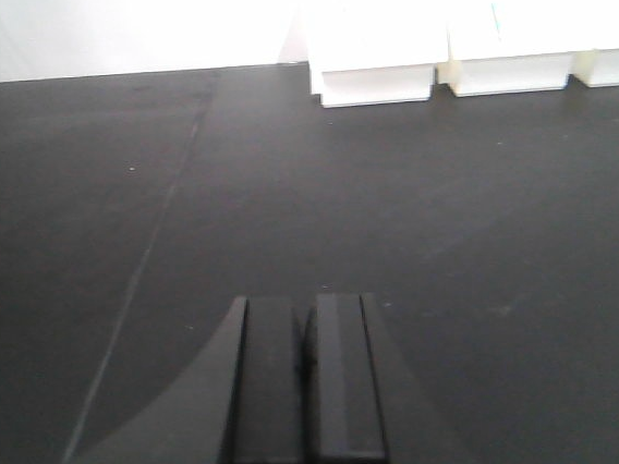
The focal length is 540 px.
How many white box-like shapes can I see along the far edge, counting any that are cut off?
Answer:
Three.
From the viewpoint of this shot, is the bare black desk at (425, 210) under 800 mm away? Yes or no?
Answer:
Yes
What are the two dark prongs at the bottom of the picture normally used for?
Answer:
They are normally used for gripping and picking up objects.
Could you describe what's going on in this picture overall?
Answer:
A mostly empty, dark surface with a few small specks fills most of the view, with a faint pale line running along its left side. Some bright white, box-like shapes sit along the far edge, and a pair of dark gripper fingers reaches in from the bottom.
